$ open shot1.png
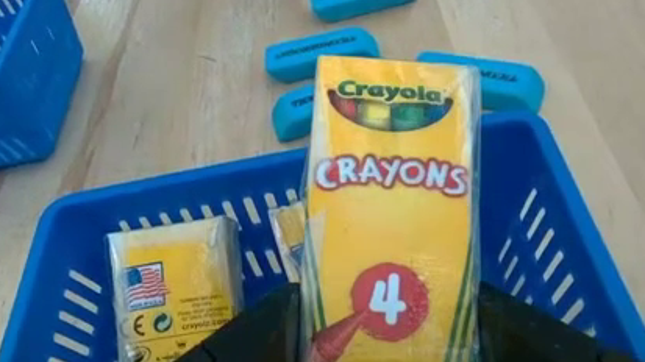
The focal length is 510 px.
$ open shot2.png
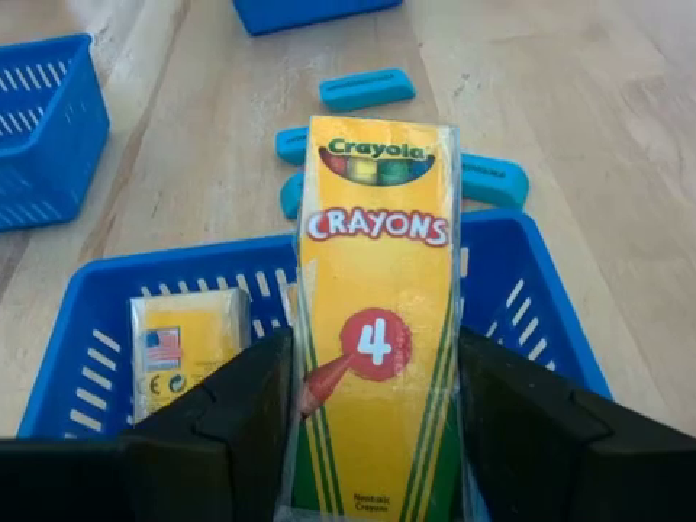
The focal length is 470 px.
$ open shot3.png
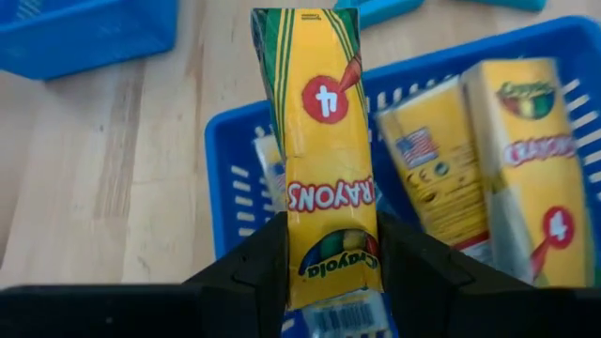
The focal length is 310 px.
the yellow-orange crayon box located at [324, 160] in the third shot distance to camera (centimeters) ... 9.2
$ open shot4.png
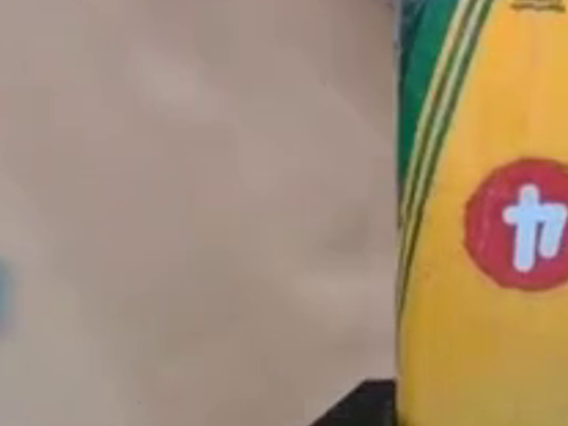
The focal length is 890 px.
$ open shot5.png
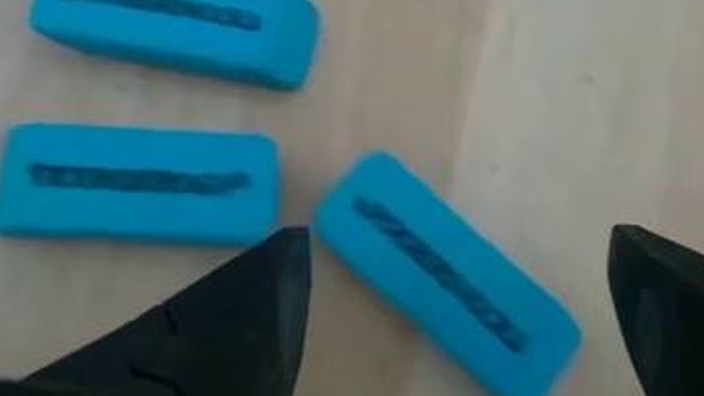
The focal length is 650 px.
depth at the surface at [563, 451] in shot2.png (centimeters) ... 6.3
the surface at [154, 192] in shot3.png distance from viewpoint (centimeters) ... 19.2
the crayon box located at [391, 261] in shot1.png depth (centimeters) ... 9.6
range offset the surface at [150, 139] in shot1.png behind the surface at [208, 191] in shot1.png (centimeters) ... 10.4
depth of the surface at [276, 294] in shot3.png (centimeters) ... 7.7
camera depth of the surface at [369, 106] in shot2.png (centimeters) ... 29.2
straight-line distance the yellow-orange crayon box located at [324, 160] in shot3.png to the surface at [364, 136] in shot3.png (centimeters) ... 1.5
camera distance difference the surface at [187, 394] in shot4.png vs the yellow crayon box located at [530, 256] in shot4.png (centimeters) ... 13.1
